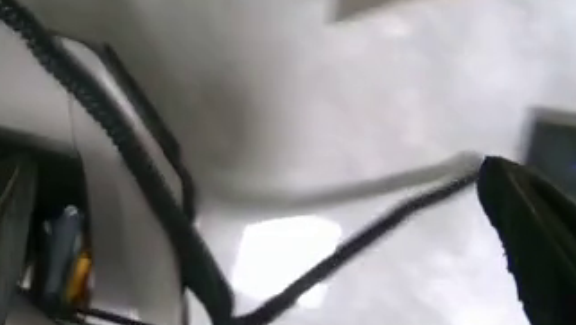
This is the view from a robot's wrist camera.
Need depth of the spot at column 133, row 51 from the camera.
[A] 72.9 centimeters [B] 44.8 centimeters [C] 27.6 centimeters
[A]

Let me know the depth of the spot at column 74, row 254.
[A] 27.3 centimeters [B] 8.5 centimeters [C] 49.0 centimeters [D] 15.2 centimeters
[C]

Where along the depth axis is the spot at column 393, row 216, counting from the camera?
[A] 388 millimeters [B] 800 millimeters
[B]

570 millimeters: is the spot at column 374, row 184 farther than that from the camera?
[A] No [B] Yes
[B]

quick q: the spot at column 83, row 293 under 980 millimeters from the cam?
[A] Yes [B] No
[A]

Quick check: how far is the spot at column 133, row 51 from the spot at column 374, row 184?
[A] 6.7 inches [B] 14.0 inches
[B]

